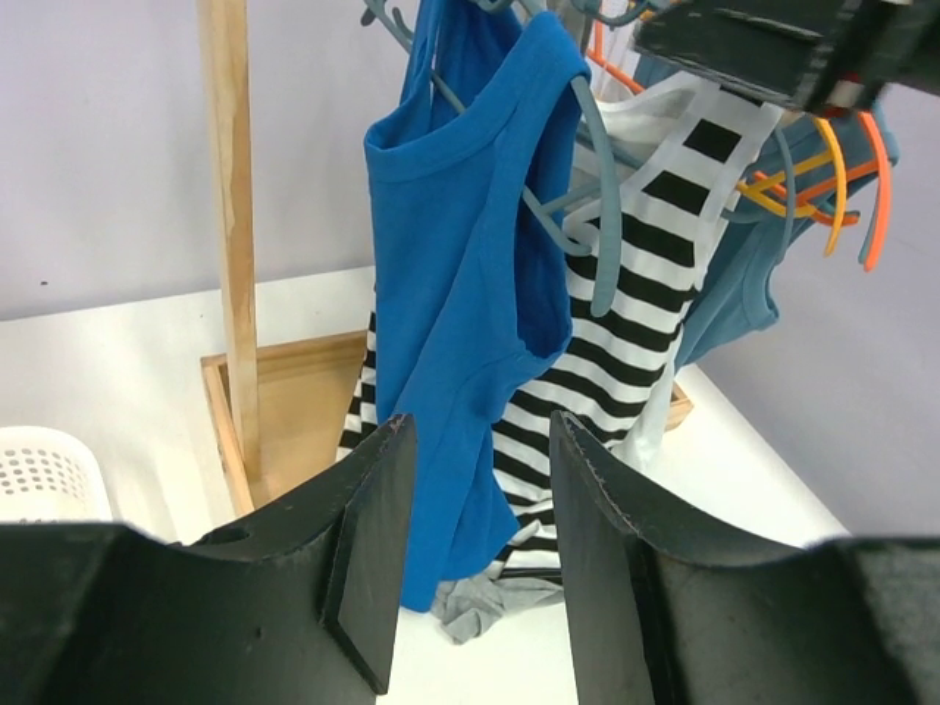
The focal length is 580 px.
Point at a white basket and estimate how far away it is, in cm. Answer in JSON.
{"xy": [50, 476], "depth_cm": 51.2}
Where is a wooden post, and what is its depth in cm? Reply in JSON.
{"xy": [226, 138], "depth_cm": 31.9}
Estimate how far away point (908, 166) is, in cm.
63.8
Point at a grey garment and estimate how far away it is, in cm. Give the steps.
Position in the image: (467, 605)
Endpoints: (439, 618), (534, 578)
Size in the image = √((534 − 439)² + (618 − 578)²) = 103 px
Actual size ≈ 10.1 cm
Distance from the camera = focal length × actual size ÷ size in the image = 580 × 10.1 ÷ 103 = 56.9 cm
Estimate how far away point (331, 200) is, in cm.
76.7
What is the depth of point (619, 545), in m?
0.073
